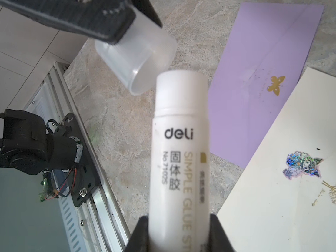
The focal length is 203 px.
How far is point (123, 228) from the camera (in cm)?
33.5
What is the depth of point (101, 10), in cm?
7.3
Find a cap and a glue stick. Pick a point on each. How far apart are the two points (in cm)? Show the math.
Cap: pixel (144, 57), depth ≈ 7.9 cm
Glue stick: pixel (180, 142), depth ≈ 7.6 cm
Gap in the image plane ≈ 3.3 cm
Depth gap = 7.9 - 7.6 = 0.3 cm
Distance = sqrt(gap in the image plane^2 + depth gap^2) = sqrt(3.3^2 + 0.3^2) = 3.3 cm
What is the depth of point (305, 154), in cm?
23.1
